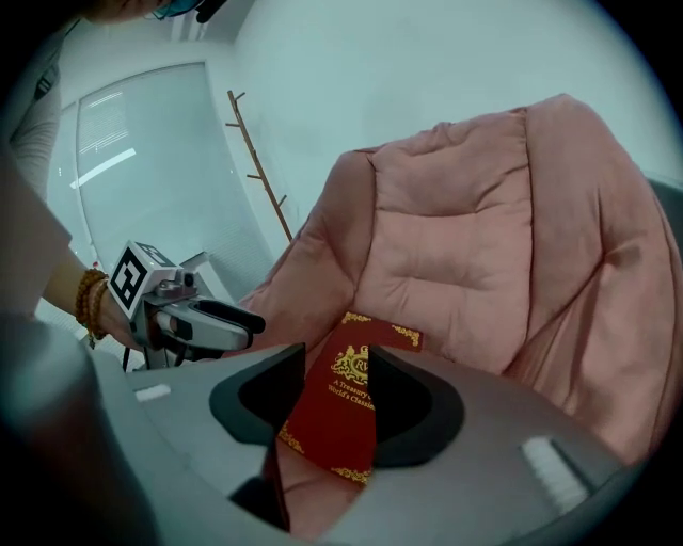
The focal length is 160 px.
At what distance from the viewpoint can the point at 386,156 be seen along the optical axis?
1.152 ft

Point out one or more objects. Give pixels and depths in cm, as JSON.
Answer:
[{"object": "book", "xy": [339, 411], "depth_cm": 20.5}]

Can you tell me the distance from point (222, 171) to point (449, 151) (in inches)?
54.37

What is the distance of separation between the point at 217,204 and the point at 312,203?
70.8 cm

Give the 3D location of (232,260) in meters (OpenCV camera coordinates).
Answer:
(-0.816, -0.054, 1.102)

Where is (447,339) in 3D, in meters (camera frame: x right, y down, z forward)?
(0.201, 0.133, 0.248)

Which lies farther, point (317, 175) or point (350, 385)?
point (317, 175)

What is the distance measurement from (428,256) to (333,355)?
27.7 cm

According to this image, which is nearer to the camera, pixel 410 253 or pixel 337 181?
pixel 410 253

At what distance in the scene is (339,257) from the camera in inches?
16.08

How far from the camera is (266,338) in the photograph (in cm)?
28.4

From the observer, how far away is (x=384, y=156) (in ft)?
1.174

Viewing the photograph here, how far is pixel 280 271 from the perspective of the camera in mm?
373

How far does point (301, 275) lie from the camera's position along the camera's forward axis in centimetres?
36.3

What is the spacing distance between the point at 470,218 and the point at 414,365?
335 mm

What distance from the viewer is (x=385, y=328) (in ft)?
0.995

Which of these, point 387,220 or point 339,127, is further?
point 339,127

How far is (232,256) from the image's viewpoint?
1098 millimetres
